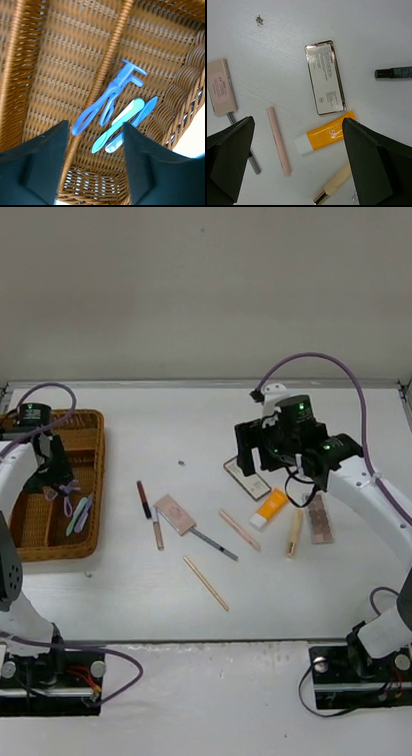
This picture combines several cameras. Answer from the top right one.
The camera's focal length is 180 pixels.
Input: In this picture, the pink stick located at <278, 141> is left of the gripper or right?
Output: The pink stick located at <278, 141>? left.
Input: Which is nearer the fingertip pads, the pink compact located at <220, 86> or the orange tube located at <328, 138>?
Output: It's the orange tube that's closer.
Input: If the gripper were to line up with the black tube located at <406, 72>, would it shift left or right?
Output: right
